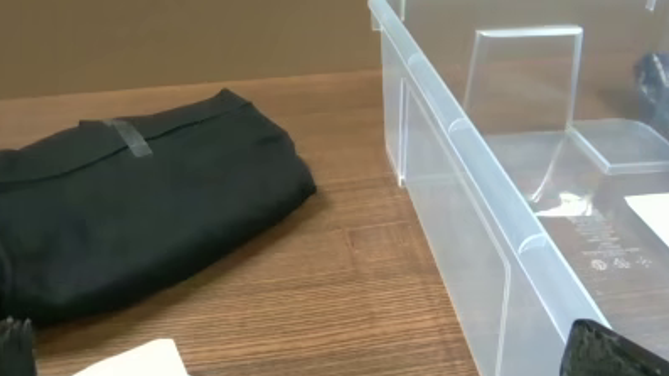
(1) how far till the fingertips are even with the black garment @ column 90, row 220
Tell me briefly.
Solution: 21.9 centimetres in the pointing direction.
(2) Side of the black garment @ column 90, row 220 with respect to the end effector: left or right? Tell me briefly.
Solution: The black garment @ column 90, row 220? left.
